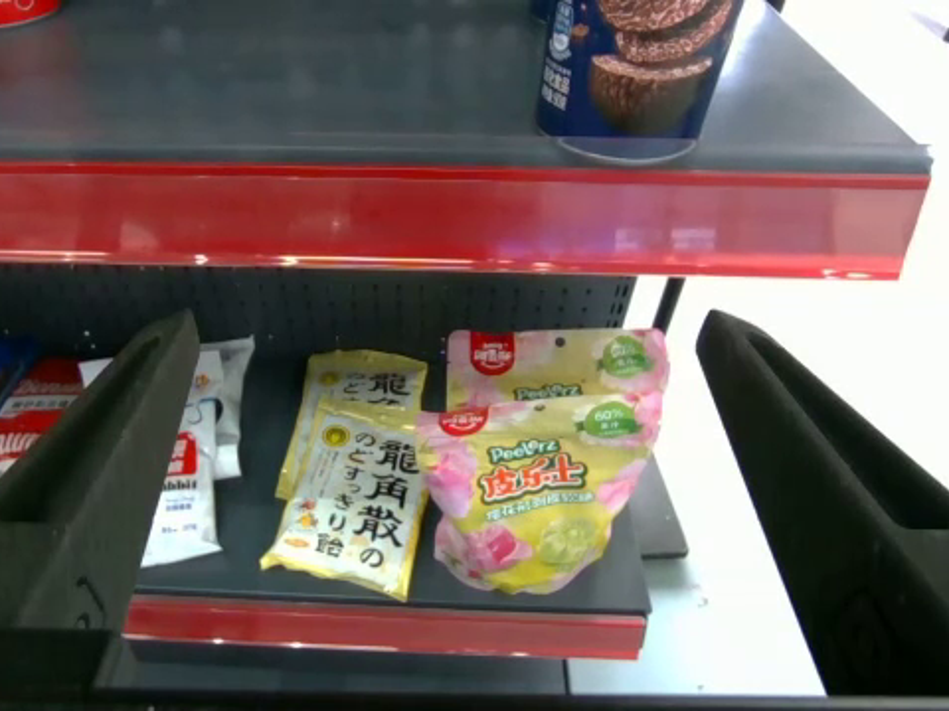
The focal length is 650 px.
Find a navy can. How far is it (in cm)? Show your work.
Position in the image: (637, 50)
Endpoints: (542, 79), (716, 79)
Size in pixels = 716 − 542 = 174 px
True size ≈ 6.0 cm
Depth = focal length × true size / size in pixels = 650 × 6.0 / 174 = 22.4 cm
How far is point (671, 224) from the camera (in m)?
0.25
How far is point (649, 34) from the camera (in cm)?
21.2
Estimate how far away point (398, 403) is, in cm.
69.8
